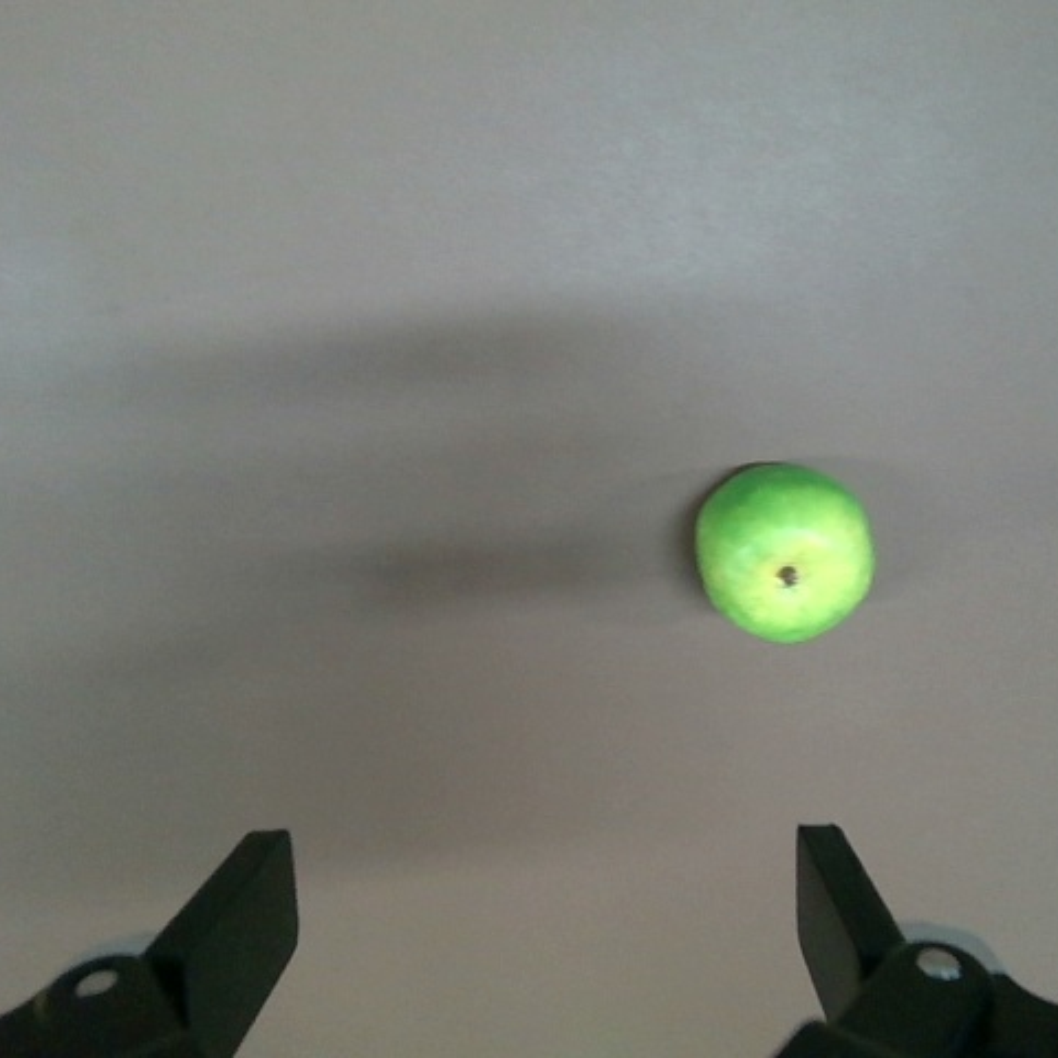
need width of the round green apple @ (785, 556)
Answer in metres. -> 0.076 m or so.
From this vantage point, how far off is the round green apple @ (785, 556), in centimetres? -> I'd say 36.5 cm.
